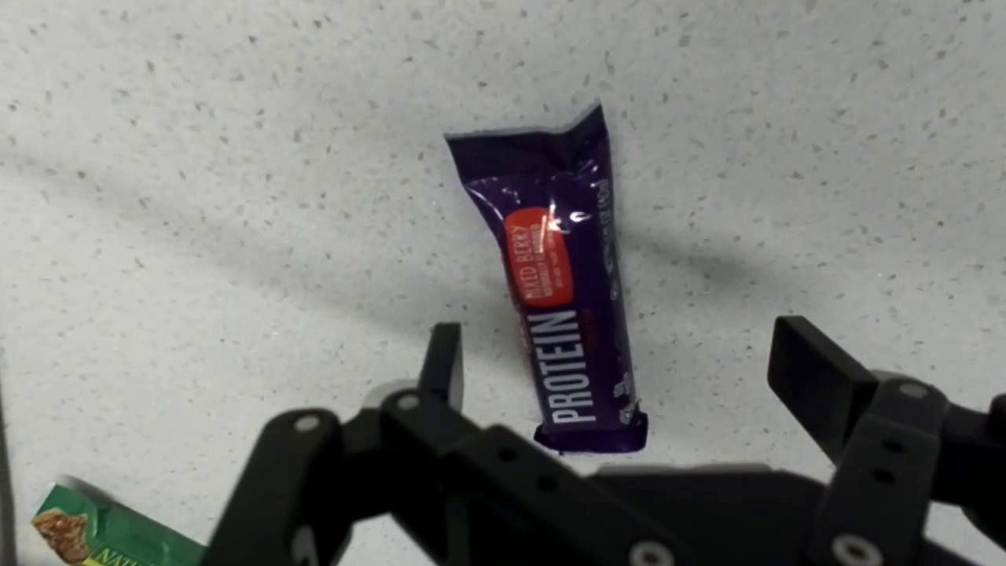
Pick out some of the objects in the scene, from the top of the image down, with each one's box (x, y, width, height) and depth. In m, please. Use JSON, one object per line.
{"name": "purple protein bar", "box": [447, 106, 201, 347], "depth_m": 0.179}
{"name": "green granola bar", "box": [32, 484, 172, 82], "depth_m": 0.303}

